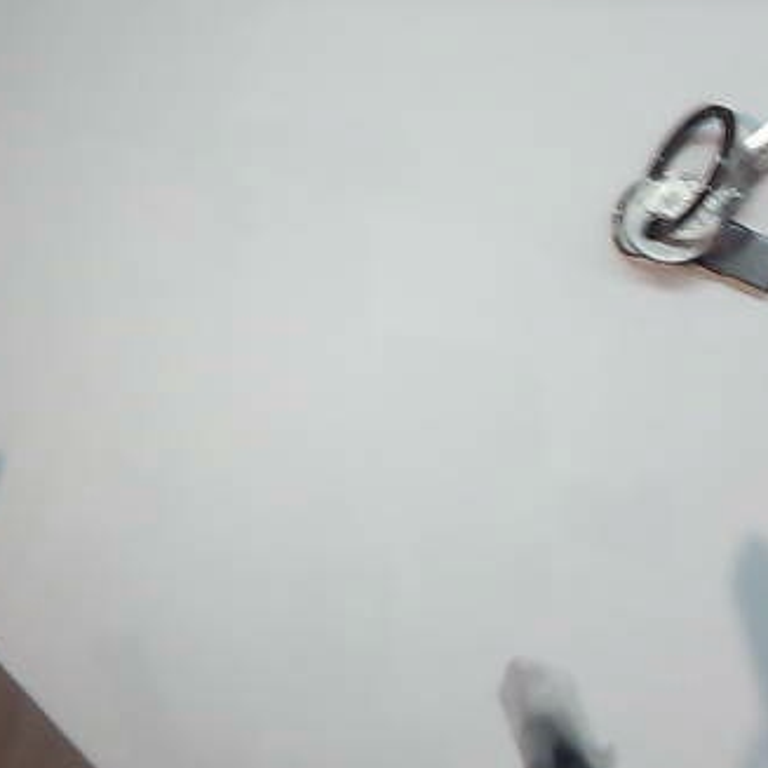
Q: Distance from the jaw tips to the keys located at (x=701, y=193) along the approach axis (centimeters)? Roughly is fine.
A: 18 cm.
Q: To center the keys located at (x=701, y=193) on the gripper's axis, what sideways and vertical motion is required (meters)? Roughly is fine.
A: 0.10 m right; 0.03 m down.
